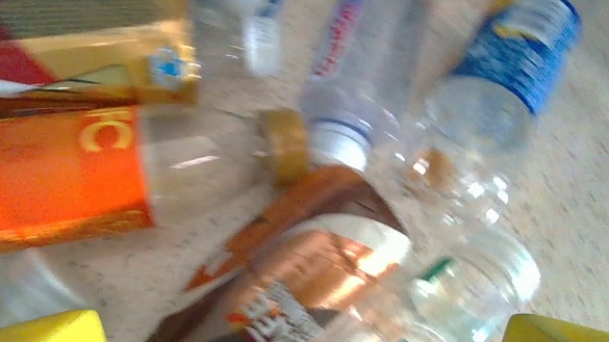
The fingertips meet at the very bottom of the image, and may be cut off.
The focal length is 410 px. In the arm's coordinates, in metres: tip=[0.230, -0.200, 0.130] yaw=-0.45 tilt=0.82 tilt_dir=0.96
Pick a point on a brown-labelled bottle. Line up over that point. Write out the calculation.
Brown-labelled bottle: pixel (287, 299)
Going straight down, the gripper lands at: (274, 330)
Offset right in the picture ~ 0.005 m
Offset up in the picture ~ 0.011 m
Picture right, in the arm's axes = (cos(yaw), sin(yaw)) = (cos(-0.45), sin(-0.45)) = (0.900, -0.435)
Picture up, in the arm's axes = (-sin(yaw), cos(yaw)) = (0.435, 0.900)
Move = offset right * picture right + offset up * picture up = 0.005 * (0.900, -0.435) + 0.011 * (0.435, 0.900) = (0.009, 0.008) m
Target = tip + move = (0.230, -0.200) + (0.009, 0.008) = (0.239, -0.192) m
Distance to move = sqrt(0.009**2 + 0.008**2) = 0.012 m
Already lined up (within 0.02 m)? 0.012 < 0.02, so yes
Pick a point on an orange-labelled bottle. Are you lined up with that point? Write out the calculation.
Orange-labelled bottle: pixel (58, 186)
Going straight down, the gripper lands at: (274, 330)
Offset right in the picture ~ -0.087 m
Offset up in the picture ~ 0.052 m
Picture right, in the arm's axes = (cos(yaw), sin(yaw)) = (cos(-0.45), sin(-0.45)) = (0.900, -0.435)
Picture up, in the arm's axes = (-sin(yaw), cos(yaw)) = (0.435, 0.900)
Move = offset right * picture right + offset up * picture up = -0.087 * (0.900, -0.435) + 0.052 * (0.435, 0.900) = (-0.056, 0.085) m
Target = tip + move = (0.230, -0.200) + (-0.056, 0.085) = (0.174, -0.115) m
Distance to move = sqrt((-0.056)**2 + 0.085**2) = 0.102 m
Lined up (within 0.02 m)? 0.102 >= 0.02, so no
